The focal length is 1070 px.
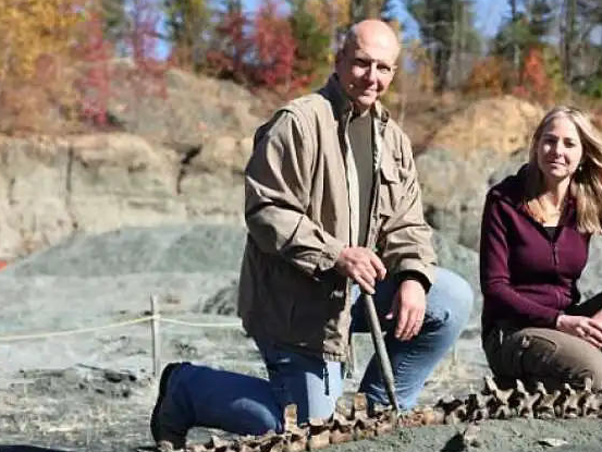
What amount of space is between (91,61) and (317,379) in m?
28.1

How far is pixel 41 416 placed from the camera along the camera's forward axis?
25.4 feet

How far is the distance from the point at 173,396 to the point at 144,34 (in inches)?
1327

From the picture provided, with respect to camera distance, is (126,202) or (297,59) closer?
(126,202)

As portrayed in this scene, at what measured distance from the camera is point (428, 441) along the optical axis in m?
3.67

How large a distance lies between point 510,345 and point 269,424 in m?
1.10

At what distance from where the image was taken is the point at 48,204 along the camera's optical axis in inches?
928

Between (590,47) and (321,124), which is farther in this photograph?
(590,47)

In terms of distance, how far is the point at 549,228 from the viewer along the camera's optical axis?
4754mm

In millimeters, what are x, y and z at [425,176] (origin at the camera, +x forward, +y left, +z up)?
(24895, -2904, 1147)

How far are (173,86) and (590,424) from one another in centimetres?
3035

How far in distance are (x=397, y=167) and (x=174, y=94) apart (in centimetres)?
2886

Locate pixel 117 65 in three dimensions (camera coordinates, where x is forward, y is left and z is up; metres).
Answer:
(32.96, 5.61, 4.88)

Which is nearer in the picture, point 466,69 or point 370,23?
point 370,23

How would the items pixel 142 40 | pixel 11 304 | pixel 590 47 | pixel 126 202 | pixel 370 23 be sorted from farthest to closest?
pixel 590 47 > pixel 142 40 > pixel 126 202 > pixel 11 304 > pixel 370 23

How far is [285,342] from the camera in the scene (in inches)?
170

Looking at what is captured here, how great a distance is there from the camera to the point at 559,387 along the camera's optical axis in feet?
14.3

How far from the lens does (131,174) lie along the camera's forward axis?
80.1ft

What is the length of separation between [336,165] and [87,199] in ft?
66.7

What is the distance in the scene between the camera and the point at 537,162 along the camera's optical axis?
482 centimetres

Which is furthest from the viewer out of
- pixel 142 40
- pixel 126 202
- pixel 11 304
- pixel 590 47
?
pixel 590 47

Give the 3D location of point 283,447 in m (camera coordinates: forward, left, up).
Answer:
(3.66, 0.06, -0.76)

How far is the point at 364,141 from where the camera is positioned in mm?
4452
